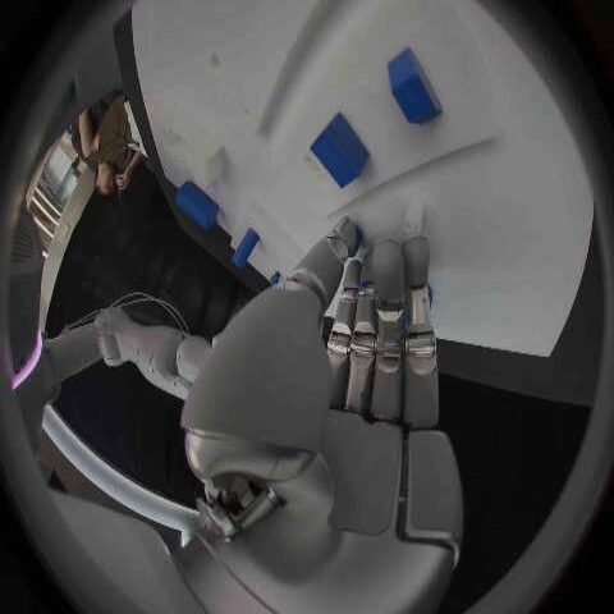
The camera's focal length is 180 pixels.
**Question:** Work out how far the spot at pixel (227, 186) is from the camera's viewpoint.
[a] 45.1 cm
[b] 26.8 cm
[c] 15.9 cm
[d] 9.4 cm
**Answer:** [c]

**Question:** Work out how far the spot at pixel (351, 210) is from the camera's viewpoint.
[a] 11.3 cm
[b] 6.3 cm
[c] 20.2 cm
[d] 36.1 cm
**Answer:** [a]

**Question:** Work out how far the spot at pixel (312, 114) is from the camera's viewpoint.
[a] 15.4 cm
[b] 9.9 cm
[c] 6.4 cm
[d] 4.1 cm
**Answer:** [c]

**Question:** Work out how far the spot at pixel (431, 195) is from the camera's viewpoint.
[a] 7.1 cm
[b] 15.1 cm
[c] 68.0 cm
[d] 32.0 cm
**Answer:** [a]

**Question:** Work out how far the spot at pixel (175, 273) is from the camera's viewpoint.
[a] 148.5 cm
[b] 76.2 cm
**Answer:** [b]

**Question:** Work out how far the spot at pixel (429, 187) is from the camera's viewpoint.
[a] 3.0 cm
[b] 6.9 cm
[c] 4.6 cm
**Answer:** [b]

